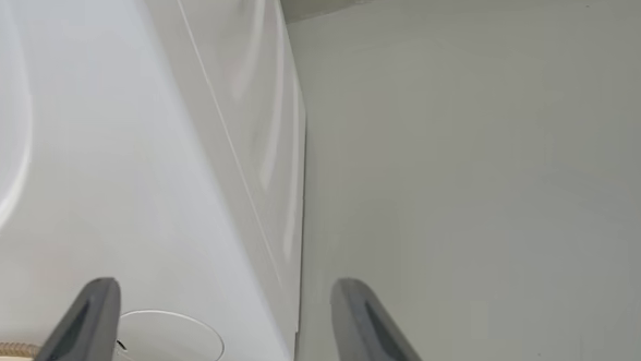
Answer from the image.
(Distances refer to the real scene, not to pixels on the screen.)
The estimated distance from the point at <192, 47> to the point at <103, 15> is 6.5cm.
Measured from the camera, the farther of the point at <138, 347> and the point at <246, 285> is the point at <138, 347>.
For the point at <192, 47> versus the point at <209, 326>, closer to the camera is the point at <192, 47>.
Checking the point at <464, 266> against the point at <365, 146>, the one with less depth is the point at <464, 266>.
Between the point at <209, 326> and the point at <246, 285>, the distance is 7.2cm.
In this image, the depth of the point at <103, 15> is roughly 25.6cm.
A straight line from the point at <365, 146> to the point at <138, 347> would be 38.5cm long.
